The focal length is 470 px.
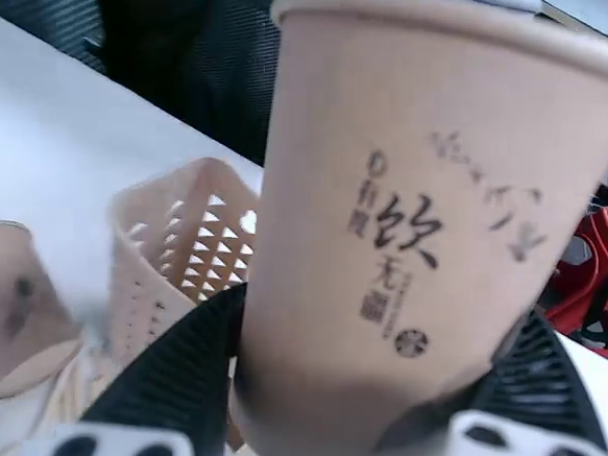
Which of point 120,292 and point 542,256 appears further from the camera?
point 120,292

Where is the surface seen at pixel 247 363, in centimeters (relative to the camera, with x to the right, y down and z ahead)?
(-1.3, 3.1, 10.9)

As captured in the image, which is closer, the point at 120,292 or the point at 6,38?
the point at 120,292

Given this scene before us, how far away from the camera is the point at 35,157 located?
40.9cm

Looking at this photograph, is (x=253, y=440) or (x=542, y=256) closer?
(x=542, y=256)

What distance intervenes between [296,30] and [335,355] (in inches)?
2.32

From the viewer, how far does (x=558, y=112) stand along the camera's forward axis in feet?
0.220

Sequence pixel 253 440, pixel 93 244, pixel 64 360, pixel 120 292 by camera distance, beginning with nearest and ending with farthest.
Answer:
pixel 253 440 → pixel 120 292 → pixel 64 360 → pixel 93 244

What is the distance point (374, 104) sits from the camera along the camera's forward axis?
72 millimetres

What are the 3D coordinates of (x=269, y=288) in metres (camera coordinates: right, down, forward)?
(-0.007, 0.012, 0.097)

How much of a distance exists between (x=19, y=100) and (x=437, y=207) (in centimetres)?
47.8

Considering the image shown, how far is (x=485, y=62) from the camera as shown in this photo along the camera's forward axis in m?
0.065

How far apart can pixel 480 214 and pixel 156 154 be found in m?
0.420

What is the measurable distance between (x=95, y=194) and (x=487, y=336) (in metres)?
0.384

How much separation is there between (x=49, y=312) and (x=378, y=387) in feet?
0.864

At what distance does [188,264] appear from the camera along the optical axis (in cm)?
33.0

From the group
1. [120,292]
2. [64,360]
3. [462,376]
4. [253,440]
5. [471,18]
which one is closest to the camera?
[471,18]

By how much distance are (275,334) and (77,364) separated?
10.60 inches

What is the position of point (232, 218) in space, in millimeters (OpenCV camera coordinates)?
(-43, -6, 285)

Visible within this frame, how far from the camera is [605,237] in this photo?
1131mm

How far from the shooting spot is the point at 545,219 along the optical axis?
76mm

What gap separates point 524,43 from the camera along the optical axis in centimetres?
6.2

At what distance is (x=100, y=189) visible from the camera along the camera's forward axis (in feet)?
1.342
